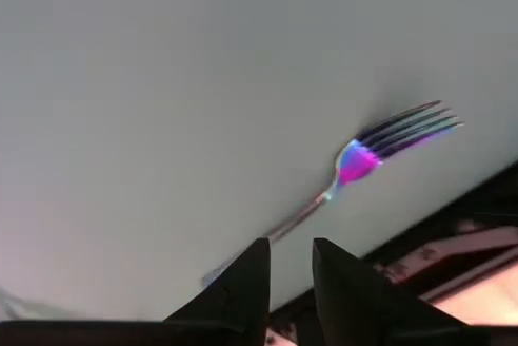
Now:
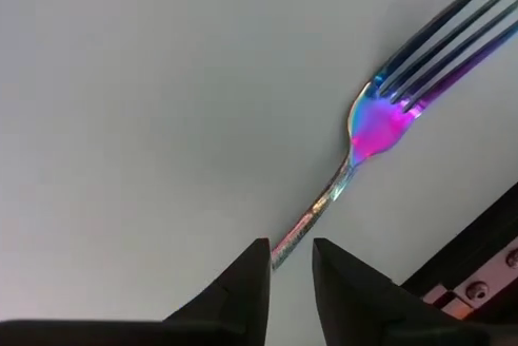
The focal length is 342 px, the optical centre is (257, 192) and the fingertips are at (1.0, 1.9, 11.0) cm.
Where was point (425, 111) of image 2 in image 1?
[385, 161]
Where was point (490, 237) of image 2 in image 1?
[413, 240]
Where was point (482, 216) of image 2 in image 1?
[413, 225]
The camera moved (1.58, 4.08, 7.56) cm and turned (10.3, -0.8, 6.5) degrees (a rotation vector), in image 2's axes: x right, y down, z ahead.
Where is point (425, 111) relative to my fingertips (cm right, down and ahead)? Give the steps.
Match in image 1: (385, 161)
Lens distortion: small
With the camera's turn undone = (385, 161) rotated by (-10.3, 0.8, -6.5) degrees = (389, 208)
Parallax in y = 208 − 111 = 97 px
Pixels from centre = 208 − 192 = 16 px
Depth = (focal length × move down − pixels from centre × move ahead) ÷ parallax = (342 × 4.08 − 16 × 7.56) ÷ 97 = (1395.36 − 120.96) ÷ 97 = 1274.4 ÷ 97 = 13.1 cm
Right of the camera = (x − centre x) × depth ÷ focal length = (425 − 257) × 13.1 ÷ 342 = 6.4 cm
Down from the camera = (y − centre y) × depth ÷ focal length = (111 − 192) × 13.1 ÷ 342 = -3.1 cm
Offset = (right, down, depth) − fingertips = (6.4, -3.1, 13.1) − (1.0, 1.9, 11.0) = (5.4, -5.0, 2.1) cm
If I closed now, would that point be between the fingertips? no
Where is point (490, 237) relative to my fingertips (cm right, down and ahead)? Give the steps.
Match in image 1: (413, 240)
Lens distortion: small
With the camera's turn undone = (413, 240) rotated by (-10.3, 0.8, -6.5) degrees = (433, 286)
Parallax in x = 433 − 490 = -57 px
Pixels from centre = 433 − 257 = 176 px
Depth = (focal length × move right − pixels from centre × move ahead) ÷ parallax = (342 × 1.58 − 176 × 7.56) ÷ (-57) = (540.36 − 1330.56) ÷ (-57) = -790.2 ÷ (-57) = 13.9 cm
Right of the camera = (x − centre x) × depth ÷ focal length = (490 − 257) × 13.9 ÷ 342 = 9.5 cm
Down from the camera = (y − centre y) × depth ÷ focal length = (237 − 192) × 13.9 ÷ 342 = 1.8 cm
Offset = (right, down, depth) − fingertips = (9.5, 1.8, 13.9) − (1.0, 1.9, 11.0) = (8.5, -0.1, 2.9) cm
If I closed now, would that point be between the fingertips? no
